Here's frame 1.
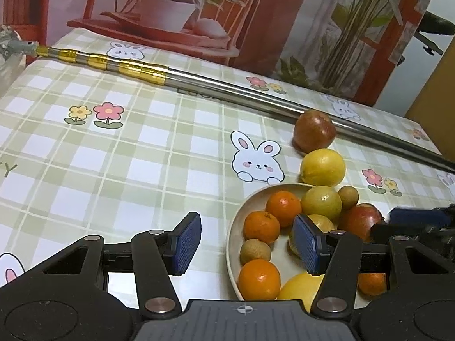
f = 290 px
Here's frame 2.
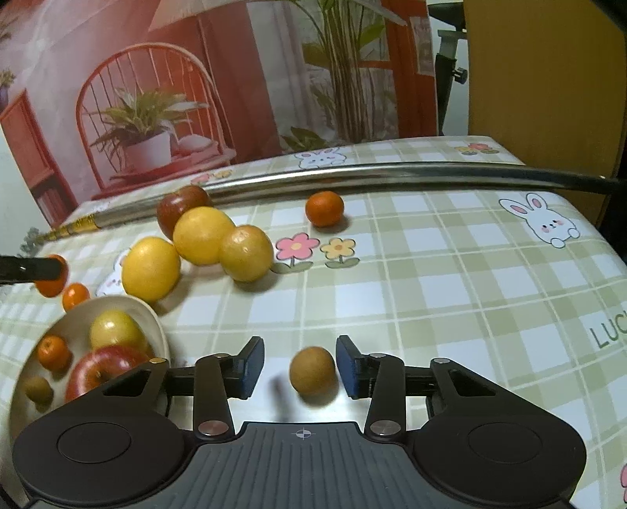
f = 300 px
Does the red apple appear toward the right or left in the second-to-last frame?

right

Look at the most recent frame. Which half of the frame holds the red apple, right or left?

left

